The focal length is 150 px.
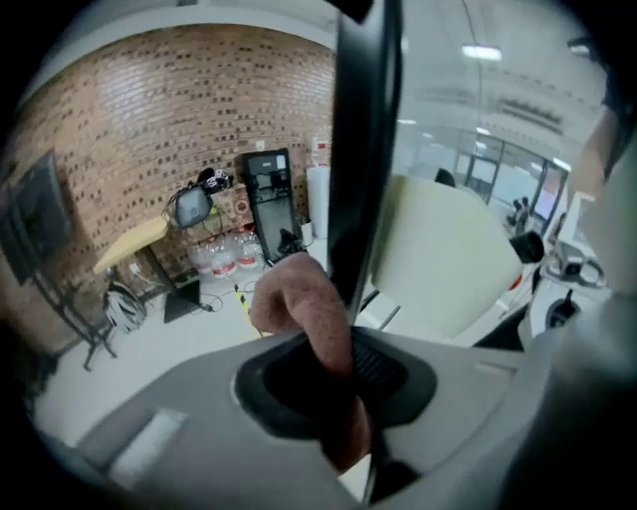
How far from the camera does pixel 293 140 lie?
4.039 ft

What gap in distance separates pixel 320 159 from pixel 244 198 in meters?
0.810

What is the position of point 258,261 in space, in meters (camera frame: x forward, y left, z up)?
(1.119, 0.514, -0.055)

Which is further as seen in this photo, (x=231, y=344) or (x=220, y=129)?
(x=220, y=129)

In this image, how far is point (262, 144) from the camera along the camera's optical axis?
108.4cm

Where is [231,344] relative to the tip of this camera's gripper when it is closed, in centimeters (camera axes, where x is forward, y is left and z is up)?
(52.4, 48.4, -40.8)

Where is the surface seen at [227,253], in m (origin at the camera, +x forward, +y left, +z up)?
(1.009, 0.720, 0.007)

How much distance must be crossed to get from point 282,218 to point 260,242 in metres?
0.266

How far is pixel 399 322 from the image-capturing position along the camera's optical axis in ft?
2.786

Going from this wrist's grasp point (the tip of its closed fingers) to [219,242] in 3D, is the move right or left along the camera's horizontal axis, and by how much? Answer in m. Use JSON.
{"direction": "left", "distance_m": 0.732}

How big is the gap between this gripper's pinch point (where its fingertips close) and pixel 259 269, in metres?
1.072

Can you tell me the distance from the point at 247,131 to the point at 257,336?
5.206 ft

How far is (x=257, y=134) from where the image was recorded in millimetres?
1095

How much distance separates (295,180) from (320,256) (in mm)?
872

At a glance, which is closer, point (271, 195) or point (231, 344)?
point (231, 344)

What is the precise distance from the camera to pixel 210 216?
836mm

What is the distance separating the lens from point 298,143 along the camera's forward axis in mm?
1271

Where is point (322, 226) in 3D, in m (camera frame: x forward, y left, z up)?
(1.624, 0.011, 0.306)

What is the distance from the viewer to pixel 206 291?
83.7 cm

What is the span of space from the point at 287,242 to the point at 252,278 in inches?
18.05

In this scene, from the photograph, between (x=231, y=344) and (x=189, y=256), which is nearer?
(x=231, y=344)

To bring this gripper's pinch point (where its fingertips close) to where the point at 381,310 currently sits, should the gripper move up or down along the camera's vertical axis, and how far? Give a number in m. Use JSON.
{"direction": "down", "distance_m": 0.308}

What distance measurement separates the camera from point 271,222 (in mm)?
1153

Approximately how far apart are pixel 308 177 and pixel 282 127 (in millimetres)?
556

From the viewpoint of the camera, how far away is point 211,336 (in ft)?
2.086
